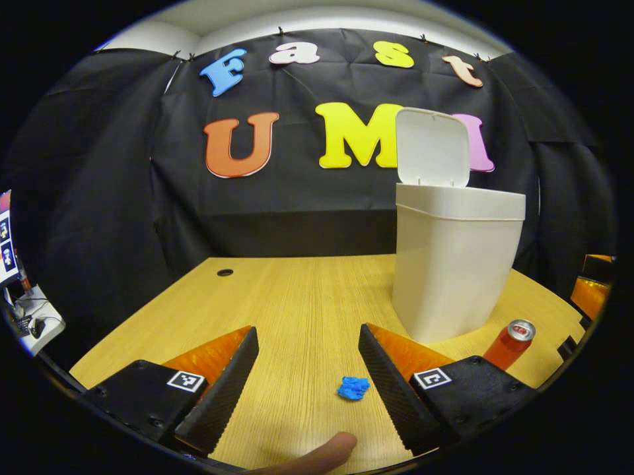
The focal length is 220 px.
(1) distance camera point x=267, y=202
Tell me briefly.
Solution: Somewhere near 26.6 inches.
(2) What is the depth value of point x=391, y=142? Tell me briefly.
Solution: About 25.0 inches from the camera.
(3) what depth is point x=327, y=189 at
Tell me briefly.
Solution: Depth: 26.6 inches.
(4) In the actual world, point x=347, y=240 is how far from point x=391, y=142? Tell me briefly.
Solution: Roughly 16.6 inches.
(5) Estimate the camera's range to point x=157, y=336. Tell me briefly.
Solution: Around 10.5 inches.
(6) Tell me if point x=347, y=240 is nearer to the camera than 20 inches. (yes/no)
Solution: No.
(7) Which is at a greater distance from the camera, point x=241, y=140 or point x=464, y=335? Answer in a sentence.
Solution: Point x=241, y=140 sits farther back.
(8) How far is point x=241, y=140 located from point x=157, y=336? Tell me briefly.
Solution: Estimated: 27.5 inches.
